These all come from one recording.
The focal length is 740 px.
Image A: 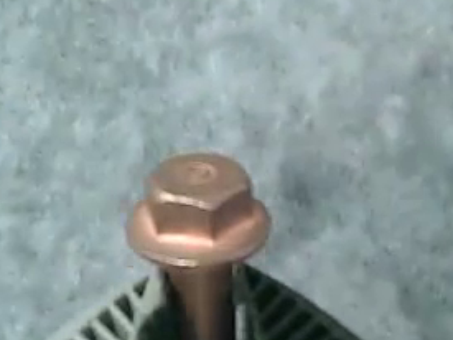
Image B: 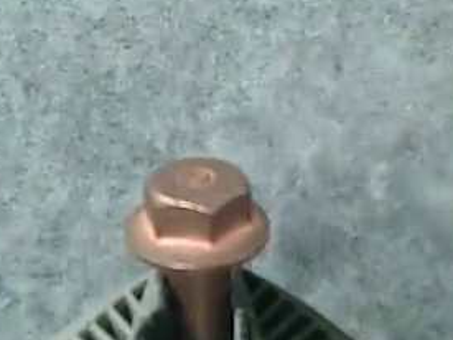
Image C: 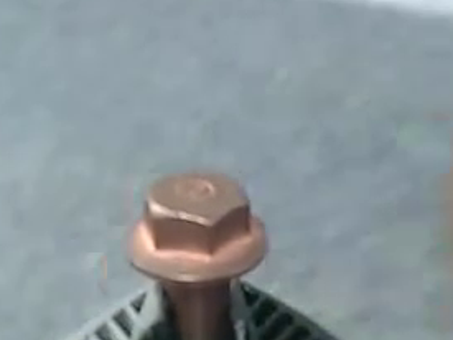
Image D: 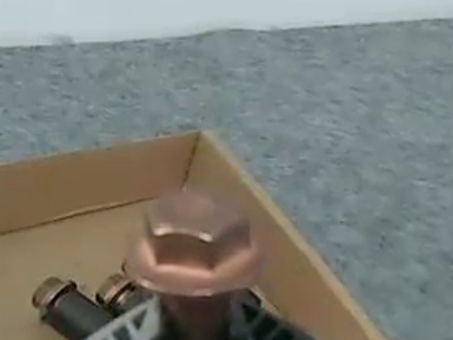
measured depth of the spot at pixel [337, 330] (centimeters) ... 31.4
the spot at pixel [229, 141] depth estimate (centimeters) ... 44.9
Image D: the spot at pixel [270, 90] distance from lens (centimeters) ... 50.3
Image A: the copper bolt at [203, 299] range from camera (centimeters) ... 11.5
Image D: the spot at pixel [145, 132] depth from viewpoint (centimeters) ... 43.9
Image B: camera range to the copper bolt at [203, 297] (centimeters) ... 11.5
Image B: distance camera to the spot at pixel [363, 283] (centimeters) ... 17.6
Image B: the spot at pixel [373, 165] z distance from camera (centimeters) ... 19.1
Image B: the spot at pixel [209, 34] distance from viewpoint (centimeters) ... 21.3
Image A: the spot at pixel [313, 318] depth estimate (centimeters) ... 11.0
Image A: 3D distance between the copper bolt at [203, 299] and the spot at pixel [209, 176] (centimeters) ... 2.0
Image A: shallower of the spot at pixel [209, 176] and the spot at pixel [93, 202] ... spot at pixel [209, 176]
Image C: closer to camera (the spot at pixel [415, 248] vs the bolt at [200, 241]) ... bolt at [200, 241]
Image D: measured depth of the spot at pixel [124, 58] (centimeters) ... 49.5
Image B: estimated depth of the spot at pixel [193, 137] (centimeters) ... 19.7
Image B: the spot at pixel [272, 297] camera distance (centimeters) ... 11.8
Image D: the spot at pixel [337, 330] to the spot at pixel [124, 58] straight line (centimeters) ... 25.6
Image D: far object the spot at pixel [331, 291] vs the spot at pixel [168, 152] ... spot at pixel [168, 152]
